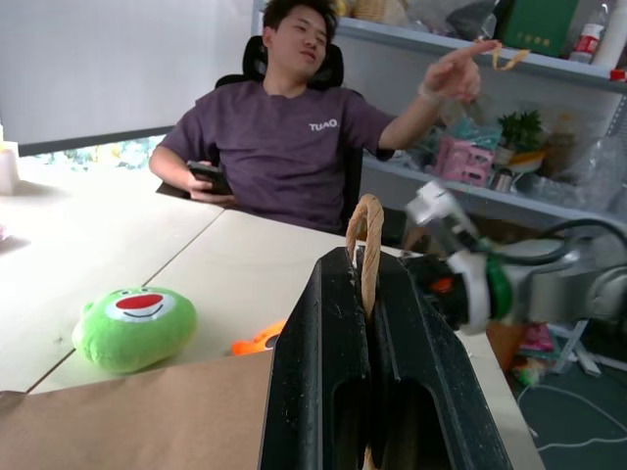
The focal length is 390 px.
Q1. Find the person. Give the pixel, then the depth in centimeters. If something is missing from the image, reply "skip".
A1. (285,147), 102.4 centimetres

